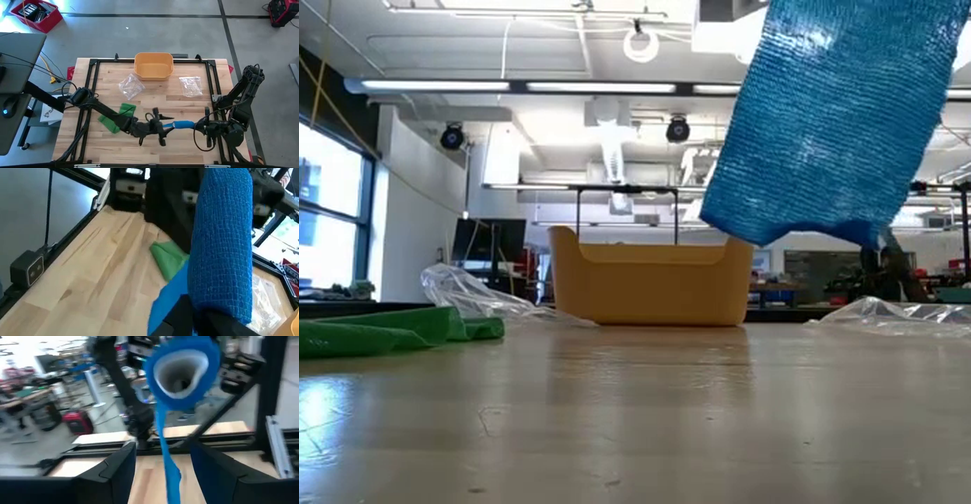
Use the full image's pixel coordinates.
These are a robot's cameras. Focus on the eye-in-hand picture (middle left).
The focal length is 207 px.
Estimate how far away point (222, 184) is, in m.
0.111
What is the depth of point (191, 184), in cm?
20.5
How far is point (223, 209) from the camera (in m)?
0.104
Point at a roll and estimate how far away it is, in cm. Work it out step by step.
Position in the image: (221, 236)
Edges: (192, 238), (250, 238)
Size in the image = 250 - 192 = 58 px
True size ≈ 2.9 cm
Distance = focal length * true size / size in the image = 207 * 2.9 / 58 = 10.3 cm
